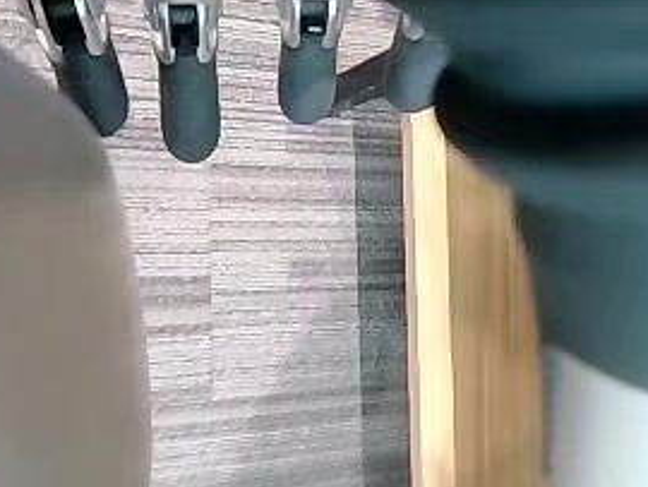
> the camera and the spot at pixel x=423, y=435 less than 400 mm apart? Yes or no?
No
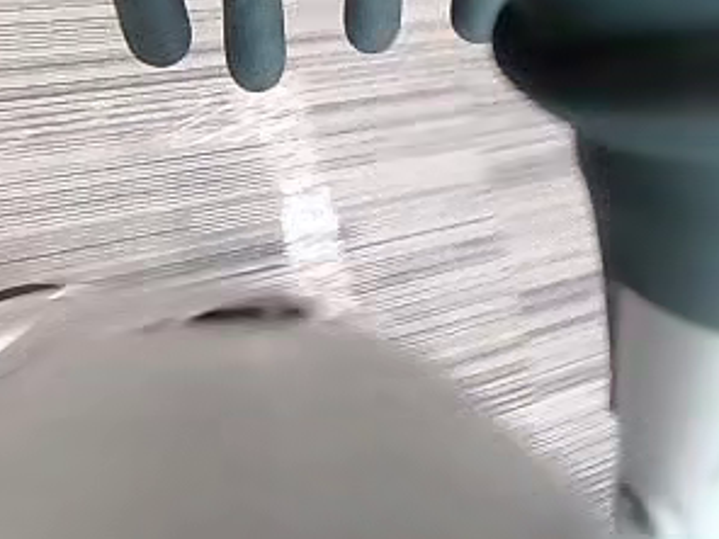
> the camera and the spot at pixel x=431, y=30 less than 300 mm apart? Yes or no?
No
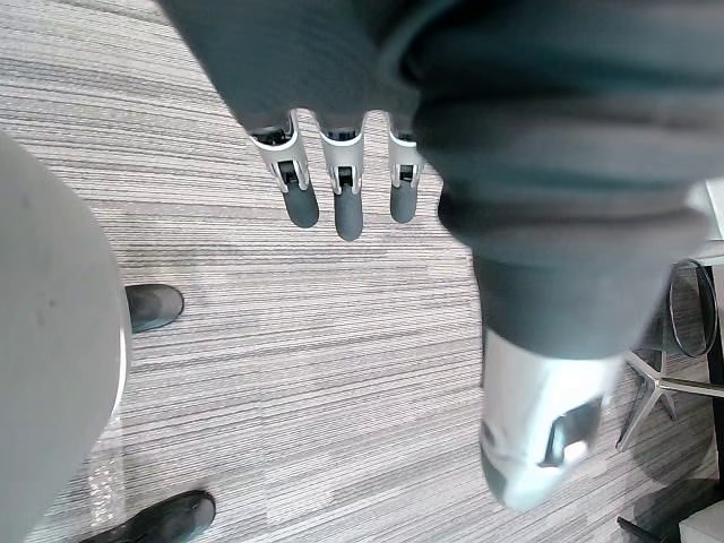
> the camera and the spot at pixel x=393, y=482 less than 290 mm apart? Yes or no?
No
